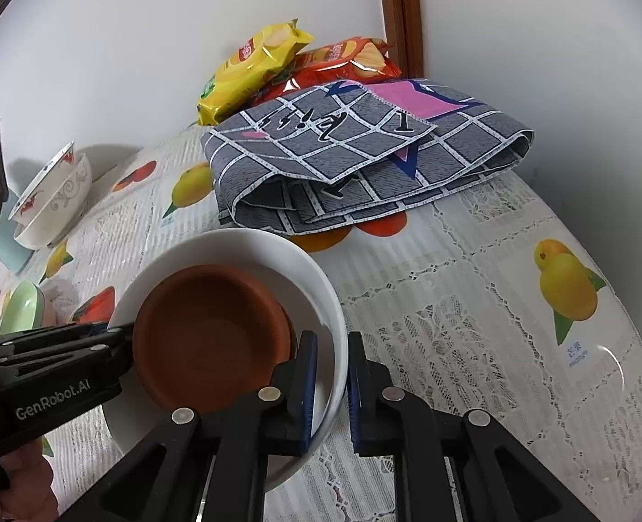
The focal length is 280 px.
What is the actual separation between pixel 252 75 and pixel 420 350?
342mm

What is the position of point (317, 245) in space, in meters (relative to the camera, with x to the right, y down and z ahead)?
(-0.002, -0.010, 0.188)

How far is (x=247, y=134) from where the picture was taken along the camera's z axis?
8.95 inches

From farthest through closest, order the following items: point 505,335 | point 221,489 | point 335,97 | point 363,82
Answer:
point 363,82 > point 335,97 > point 505,335 > point 221,489

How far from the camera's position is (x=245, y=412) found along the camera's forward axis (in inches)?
2.64

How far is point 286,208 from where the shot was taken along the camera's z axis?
185mm

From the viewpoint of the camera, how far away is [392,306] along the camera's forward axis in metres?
0.153

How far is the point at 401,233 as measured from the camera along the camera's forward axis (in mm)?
182

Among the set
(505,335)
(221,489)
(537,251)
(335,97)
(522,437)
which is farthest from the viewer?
(335,97)

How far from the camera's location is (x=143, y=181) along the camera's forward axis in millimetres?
315

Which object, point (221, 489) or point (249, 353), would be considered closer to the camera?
point (221, 489)

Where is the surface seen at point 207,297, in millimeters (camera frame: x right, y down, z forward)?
(-54, 17, 124)

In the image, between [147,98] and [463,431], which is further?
[147,98]

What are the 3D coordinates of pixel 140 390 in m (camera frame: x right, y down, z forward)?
(-0.090, 0.063, 0.107)

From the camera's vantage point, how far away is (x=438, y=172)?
18.7 cm

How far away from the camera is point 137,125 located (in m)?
0.385

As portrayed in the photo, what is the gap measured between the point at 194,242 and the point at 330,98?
19.4 cm

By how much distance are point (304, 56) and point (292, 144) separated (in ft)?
0.694

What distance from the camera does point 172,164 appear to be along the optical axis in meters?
0.322

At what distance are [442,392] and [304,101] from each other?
0.263m

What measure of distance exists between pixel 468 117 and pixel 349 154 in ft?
0.380

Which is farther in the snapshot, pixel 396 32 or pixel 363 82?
pixel 396 32

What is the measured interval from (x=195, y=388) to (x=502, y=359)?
15.2 cm
